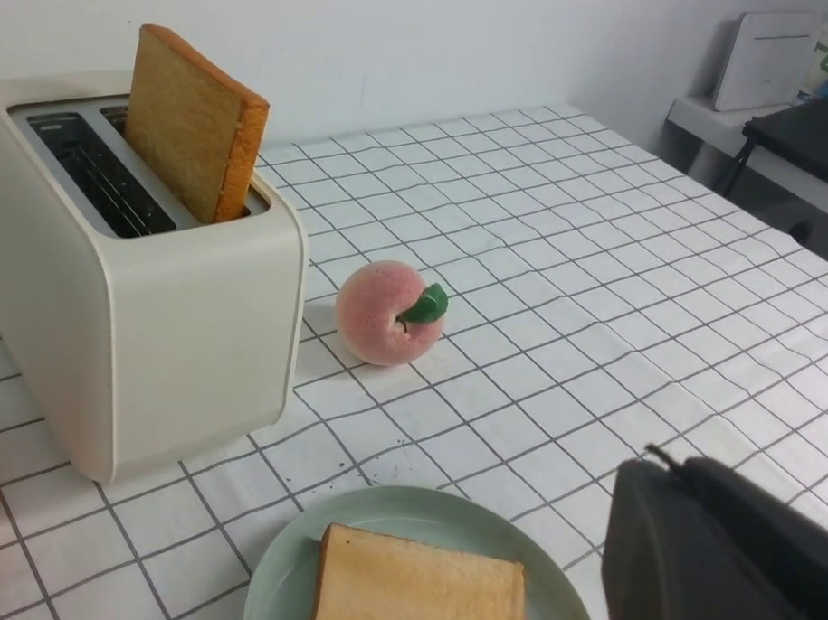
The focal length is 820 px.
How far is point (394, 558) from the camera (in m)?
0.429
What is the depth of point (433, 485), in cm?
52.2
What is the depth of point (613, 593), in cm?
11.0
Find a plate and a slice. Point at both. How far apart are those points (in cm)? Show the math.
Plate: pixel (423, 515), depth: about 49.0 cm
Slice: pixel (395, 583), depth: about 41.7 cm
Offset in the image plane: about 2.6 cm
Depth offset = 49.0 - 41.7 = 7.3 cm
Straight-line distance = sqrt(offset in the image plane^2 + depth offset^2) = sqrt(2.6^2 + 7.3^2) = 7.7 cm
